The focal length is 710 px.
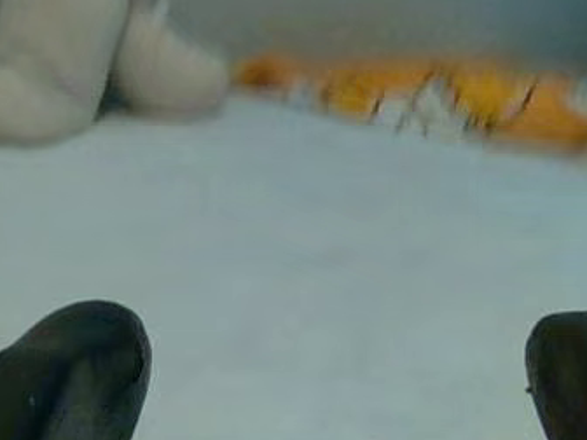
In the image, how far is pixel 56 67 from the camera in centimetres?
106.9

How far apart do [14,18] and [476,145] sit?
2.403ft

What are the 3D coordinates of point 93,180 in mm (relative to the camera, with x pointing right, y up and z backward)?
(-256, 49, -915)

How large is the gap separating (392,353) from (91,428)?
0.550m

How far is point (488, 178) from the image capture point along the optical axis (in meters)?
1.025

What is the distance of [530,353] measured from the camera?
107 millimetres

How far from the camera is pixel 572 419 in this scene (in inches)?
3.69

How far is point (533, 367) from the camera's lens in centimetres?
10.6

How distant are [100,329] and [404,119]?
1159mm

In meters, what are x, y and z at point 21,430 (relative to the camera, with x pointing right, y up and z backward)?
(-0.026, -0.020, -0.066)

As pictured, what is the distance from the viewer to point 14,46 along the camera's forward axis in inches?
41.92

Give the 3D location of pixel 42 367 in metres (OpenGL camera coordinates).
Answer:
(-0.027, -0.016, -0.076)

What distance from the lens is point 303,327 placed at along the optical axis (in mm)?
641

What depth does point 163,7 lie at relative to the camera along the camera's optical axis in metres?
1.182

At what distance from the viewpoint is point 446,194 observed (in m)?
0.957
